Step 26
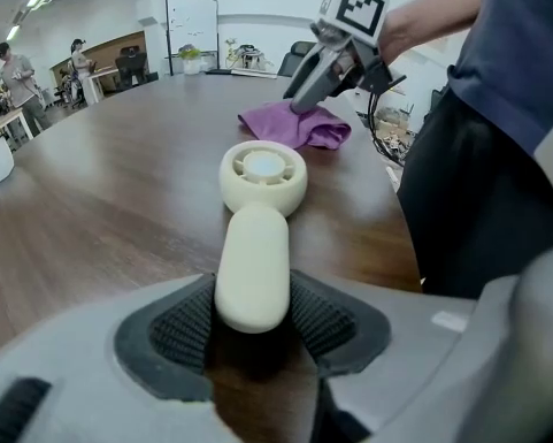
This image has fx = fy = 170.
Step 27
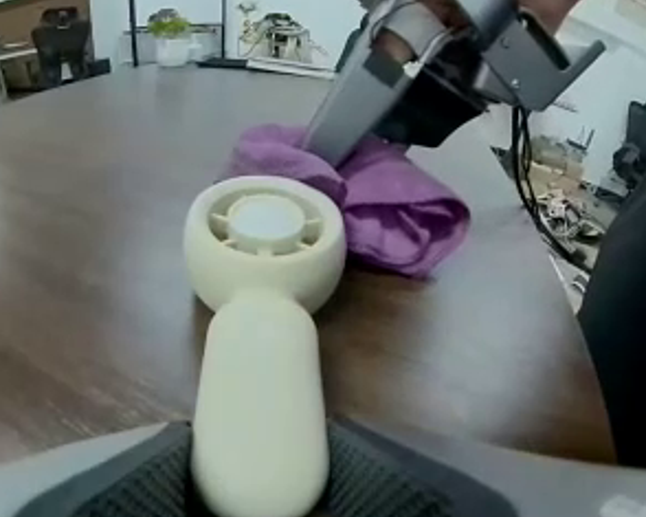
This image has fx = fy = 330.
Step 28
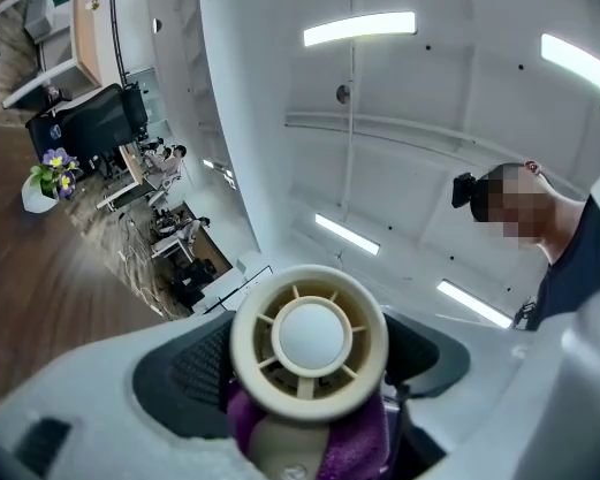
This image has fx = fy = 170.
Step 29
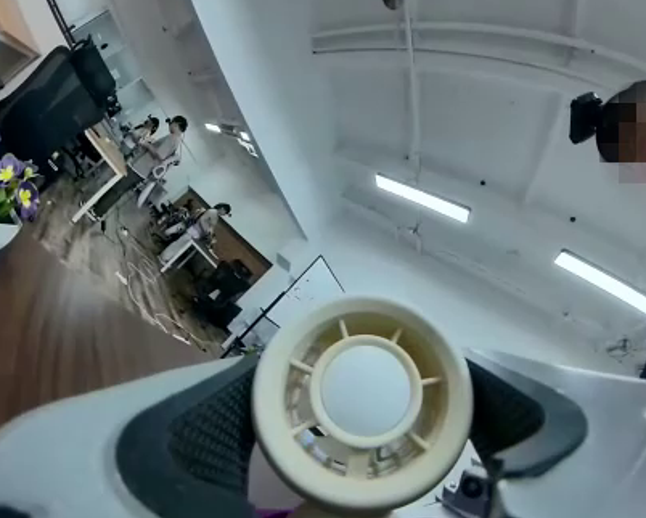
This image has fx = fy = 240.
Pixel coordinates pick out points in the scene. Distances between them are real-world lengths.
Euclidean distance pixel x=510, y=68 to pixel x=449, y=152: 122 cm
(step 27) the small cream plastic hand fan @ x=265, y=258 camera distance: 11 cm
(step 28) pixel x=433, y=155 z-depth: 167 cm
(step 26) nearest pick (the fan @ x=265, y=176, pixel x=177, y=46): the fan @ x=265, y=176
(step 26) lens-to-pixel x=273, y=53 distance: 214 cm
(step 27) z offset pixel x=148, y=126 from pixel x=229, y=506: 27 cm
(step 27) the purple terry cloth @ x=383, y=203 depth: 18 cm
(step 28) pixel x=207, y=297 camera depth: 359 cm
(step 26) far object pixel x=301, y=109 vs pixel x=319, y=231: pixel x=301, y=109
